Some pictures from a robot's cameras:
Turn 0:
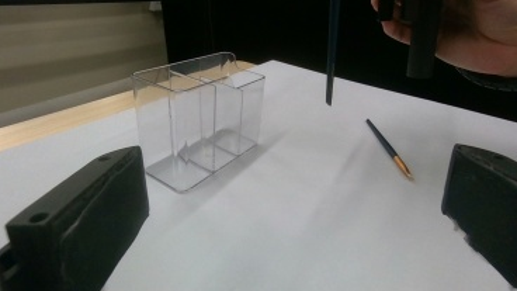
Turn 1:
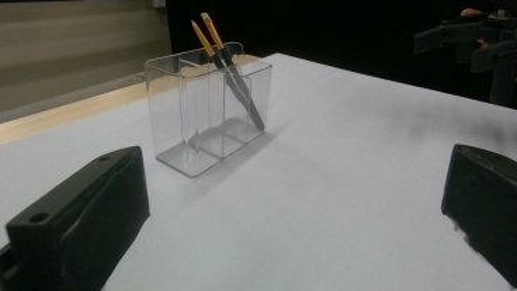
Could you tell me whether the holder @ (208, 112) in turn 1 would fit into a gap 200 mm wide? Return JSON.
{"value": true}
